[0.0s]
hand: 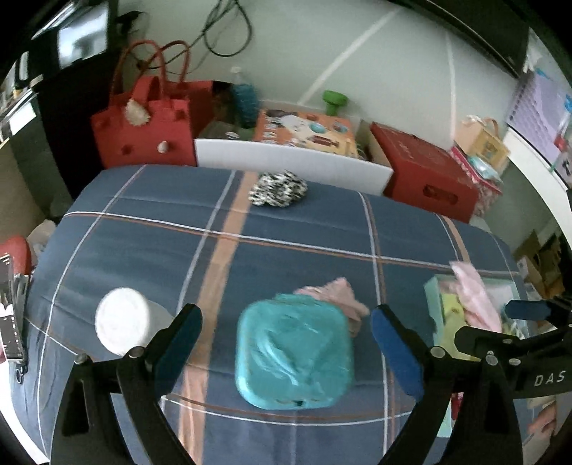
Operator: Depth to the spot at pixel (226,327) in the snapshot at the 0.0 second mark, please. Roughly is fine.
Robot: 0.22 metres
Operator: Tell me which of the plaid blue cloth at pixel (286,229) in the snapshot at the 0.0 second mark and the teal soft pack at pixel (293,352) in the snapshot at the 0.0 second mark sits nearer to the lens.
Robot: The teal soft pack
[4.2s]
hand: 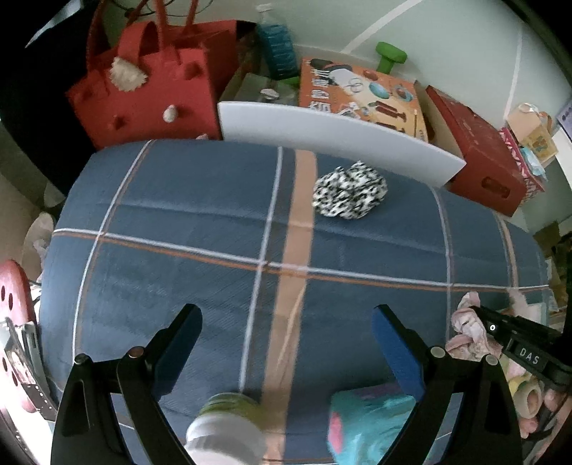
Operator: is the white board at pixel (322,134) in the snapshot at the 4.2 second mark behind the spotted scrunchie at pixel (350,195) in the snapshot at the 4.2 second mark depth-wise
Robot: Yes
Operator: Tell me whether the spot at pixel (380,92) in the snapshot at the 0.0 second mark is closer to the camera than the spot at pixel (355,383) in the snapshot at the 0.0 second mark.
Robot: No
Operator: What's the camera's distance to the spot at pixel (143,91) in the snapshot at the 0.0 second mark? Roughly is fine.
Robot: 0.30 metres
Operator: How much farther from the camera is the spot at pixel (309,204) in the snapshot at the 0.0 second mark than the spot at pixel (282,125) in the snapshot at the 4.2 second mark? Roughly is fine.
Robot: 0.08 metres
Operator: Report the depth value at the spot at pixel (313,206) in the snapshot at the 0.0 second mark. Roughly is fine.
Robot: 0.34 metres
